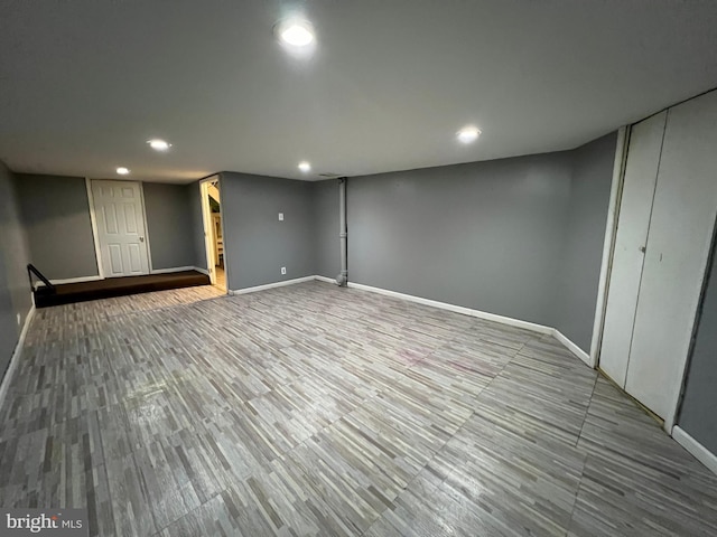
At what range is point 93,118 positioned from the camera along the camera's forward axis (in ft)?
7.20

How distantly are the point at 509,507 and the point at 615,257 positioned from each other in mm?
2357

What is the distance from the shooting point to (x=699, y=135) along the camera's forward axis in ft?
5.90

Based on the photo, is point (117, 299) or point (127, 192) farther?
point (127, 192)

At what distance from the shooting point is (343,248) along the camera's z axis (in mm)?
5785

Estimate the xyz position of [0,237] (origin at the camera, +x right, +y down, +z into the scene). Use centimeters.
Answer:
(-379, -33, 290)

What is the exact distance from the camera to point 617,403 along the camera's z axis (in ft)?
7.22

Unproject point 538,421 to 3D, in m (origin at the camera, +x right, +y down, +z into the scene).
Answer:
(1.31, 1.11, 1.99)

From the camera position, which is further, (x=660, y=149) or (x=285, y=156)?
(x=285, y=156)

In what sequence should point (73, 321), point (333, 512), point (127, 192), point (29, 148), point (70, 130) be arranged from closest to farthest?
1. point (333, 512)
2. point (70, 130)
3. point (29, 148)
4. point (73, 321)
5. point (127, 192)

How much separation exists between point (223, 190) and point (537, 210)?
4928mm

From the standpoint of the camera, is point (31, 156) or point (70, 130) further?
point (31, 156)

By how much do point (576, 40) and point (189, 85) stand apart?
6.76ft

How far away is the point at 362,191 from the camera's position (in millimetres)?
5367

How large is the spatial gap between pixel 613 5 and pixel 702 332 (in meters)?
1.96

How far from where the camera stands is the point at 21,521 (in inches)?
51.2

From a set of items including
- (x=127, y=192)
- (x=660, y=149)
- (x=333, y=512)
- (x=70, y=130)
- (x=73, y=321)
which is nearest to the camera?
(x=333, y=512)

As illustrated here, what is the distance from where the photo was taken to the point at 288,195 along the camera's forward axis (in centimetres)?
582

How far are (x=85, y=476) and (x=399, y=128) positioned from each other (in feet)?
10.6

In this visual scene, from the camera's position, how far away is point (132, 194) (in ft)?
19.9

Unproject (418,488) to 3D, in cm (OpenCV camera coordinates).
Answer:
(32, 118, 148)

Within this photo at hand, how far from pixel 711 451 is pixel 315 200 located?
6.16 m

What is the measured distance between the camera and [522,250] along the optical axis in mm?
3561
